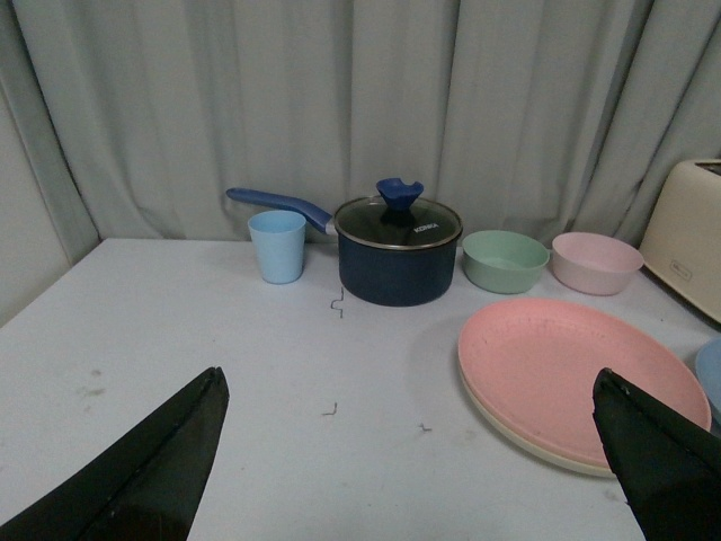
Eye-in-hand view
Estimate depth: the spot at (345, 406).
1. 0.157 metres
2. 0.433 metres
3. 0.095 metres
4. 0.261 metres
2. 0.433 metres

Estimate depth: the spot at (172, 230).
1. 0.722 metres
2. 1.211 metres
1. 0.722 metres

Estimate depth: the spot at (28, 491).
1. 0.766 metres
2. 0.355 metres
2. 0.355 metres

Estimate depth: the spot at (222, 200).
1. 0.674 metres
2. 1.246 metres
1. 0.674 metres

Estimate depth: the spot at (445, 366).
1. 0.485 metres
2. 0.908 metres
1. 0.485 metres

Estimate depth: the spot at (270, 139).
1. 0.133 metres
2. 0.285 metres
3. 0.612 metres
4. 0.062 metres
3. 0.612 metres

What's the range from the camera to the spot at (489, 275)?
1. 0.424 metres
2. 0.601 metres
2. 0.601 metres

